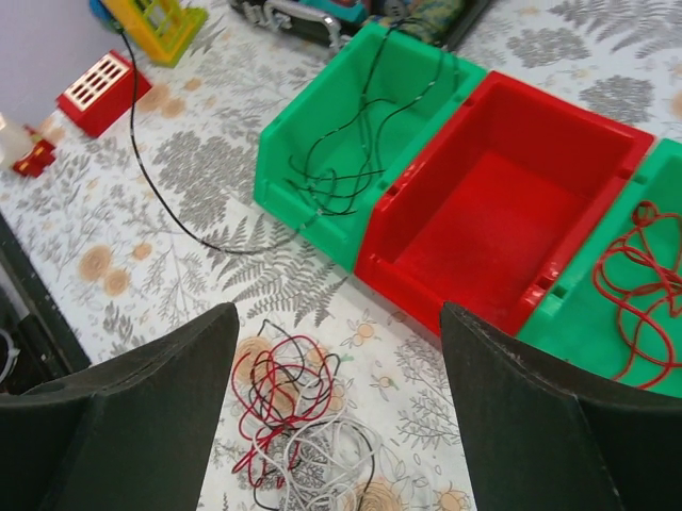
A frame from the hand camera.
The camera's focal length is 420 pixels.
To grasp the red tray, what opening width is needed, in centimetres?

11.9 cm.

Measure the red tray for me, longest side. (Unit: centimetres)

18.0 cm.

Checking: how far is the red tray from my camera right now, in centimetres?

34.6 cm.

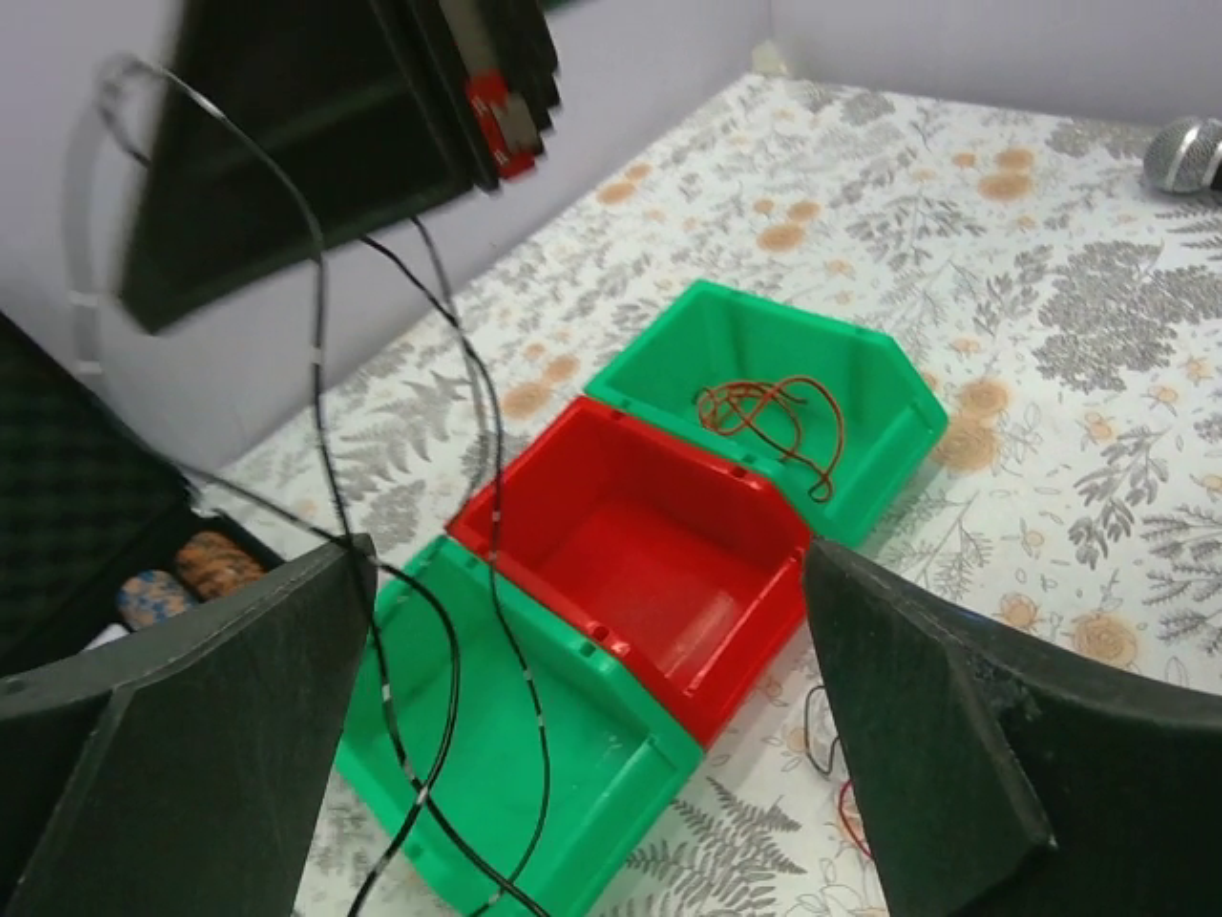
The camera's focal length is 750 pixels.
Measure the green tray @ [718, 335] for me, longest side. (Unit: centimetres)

18.2 cm.

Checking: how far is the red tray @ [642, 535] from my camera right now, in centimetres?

48.0 cm.

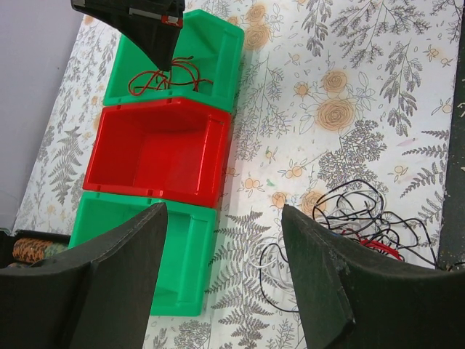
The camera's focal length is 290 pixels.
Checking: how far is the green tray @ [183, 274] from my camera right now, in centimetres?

31.5 cm.

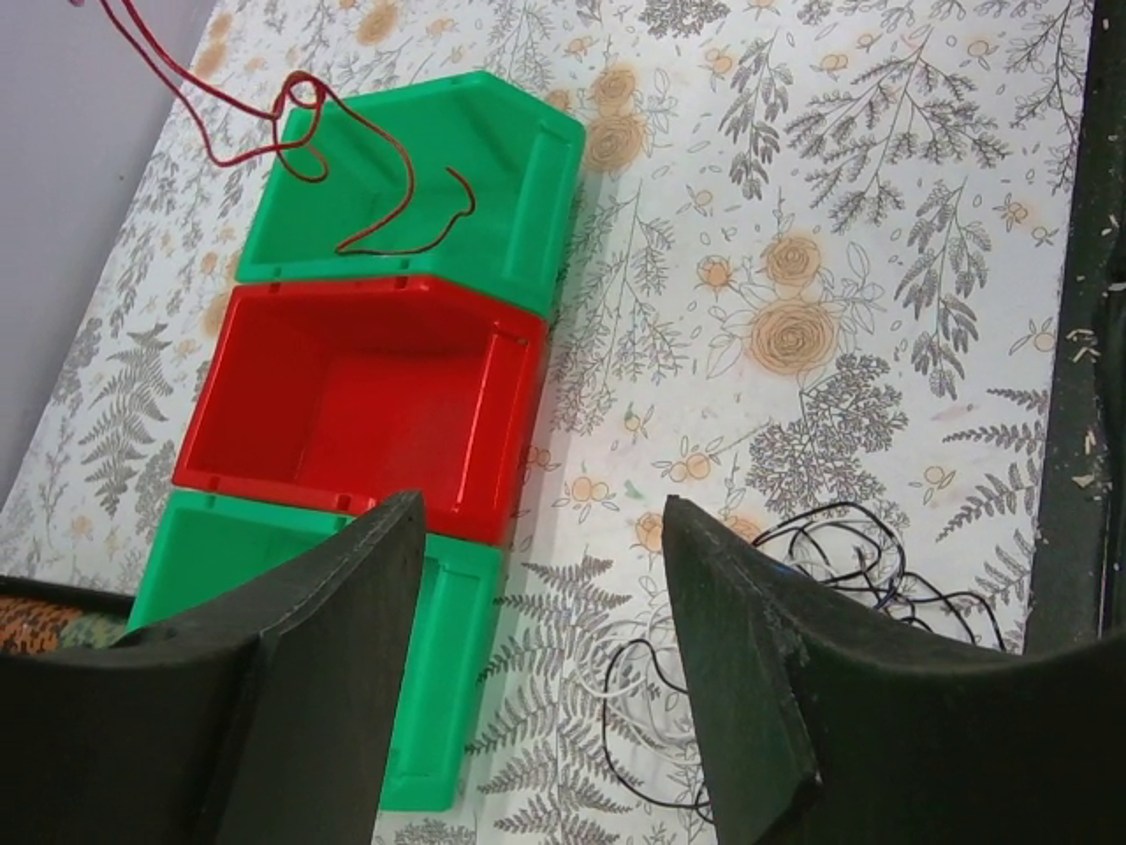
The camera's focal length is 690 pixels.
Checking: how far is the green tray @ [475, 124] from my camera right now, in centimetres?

39.4 cm.

